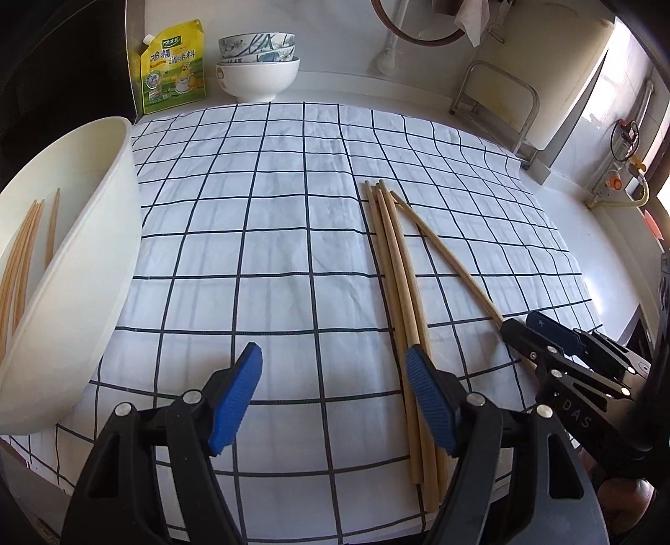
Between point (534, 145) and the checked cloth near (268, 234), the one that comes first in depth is the checked cloth near (268, 234).
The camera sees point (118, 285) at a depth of 11.0 cm.
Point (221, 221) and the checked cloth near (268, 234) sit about 4.0 cm from each other.
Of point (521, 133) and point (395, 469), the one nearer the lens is point (395, 469).
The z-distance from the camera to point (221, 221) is 17.8 cm.
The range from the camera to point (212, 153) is 22.8 cm.
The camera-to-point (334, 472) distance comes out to 10.2 cm.
